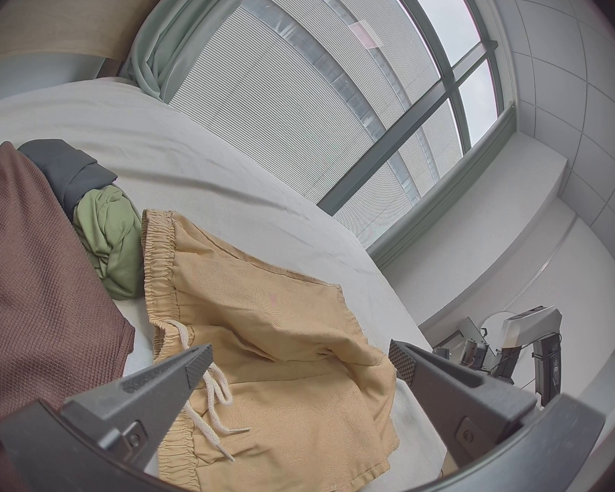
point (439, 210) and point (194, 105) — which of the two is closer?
point (194, 105)

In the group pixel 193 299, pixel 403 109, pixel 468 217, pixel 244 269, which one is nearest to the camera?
pixel 193 299

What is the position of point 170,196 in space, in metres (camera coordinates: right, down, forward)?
(-0.244, -0.091, 0.287)

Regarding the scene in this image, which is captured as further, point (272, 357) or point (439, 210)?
point (439, 210)

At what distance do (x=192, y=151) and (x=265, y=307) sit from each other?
548mm

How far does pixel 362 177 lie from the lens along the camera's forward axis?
138.2cm

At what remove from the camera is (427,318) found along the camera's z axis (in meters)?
1.714

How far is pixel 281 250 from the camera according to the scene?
461 millimetres

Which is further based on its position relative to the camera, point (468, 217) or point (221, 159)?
point (468, 217)

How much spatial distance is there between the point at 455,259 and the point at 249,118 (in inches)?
86.58

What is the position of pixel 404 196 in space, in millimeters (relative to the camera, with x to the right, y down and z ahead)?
(942, -477, 1709)

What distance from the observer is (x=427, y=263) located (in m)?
1.888

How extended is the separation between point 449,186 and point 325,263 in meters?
1.868

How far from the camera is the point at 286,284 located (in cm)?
37.4

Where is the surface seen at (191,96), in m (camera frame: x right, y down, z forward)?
(-0.592, -0.791, 0.735)

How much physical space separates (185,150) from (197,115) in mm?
616

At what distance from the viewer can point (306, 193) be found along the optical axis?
4.759ft

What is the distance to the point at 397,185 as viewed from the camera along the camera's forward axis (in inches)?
62.75

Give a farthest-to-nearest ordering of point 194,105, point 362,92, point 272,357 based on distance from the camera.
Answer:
point 362,92, point 194,105, point 272,357

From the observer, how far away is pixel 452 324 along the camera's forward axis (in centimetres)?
194.7

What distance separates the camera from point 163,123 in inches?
18.37

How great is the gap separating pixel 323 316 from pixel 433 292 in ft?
6.278

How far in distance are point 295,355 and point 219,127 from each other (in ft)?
3.827
